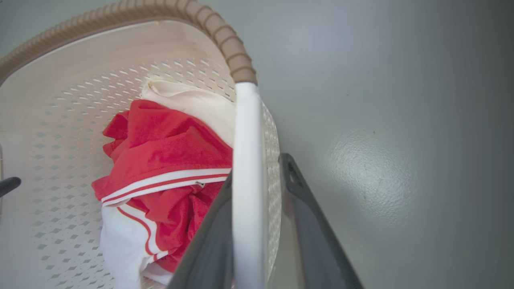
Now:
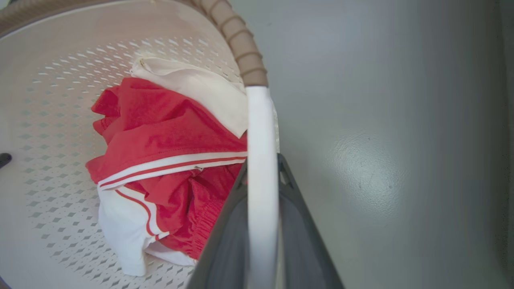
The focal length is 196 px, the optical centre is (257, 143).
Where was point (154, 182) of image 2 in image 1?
moved
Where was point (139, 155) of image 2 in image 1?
moved
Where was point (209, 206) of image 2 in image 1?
out of view
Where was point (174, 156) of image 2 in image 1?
moved
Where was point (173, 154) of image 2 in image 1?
moved
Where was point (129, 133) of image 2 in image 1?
moved
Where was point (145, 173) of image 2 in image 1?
moved
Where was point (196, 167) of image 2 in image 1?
moved
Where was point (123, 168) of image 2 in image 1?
moved
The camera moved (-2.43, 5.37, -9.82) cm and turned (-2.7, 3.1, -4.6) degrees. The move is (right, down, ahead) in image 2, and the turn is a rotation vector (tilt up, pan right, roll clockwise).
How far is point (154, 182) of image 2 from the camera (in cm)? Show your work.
Same point in image 1: it moved, so can't triangulate
Depth ≈ 17.3 cm
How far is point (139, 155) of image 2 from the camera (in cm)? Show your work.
Same point in image 1: it moved, so can't triangulate
Depth ≈ 16.2 cm
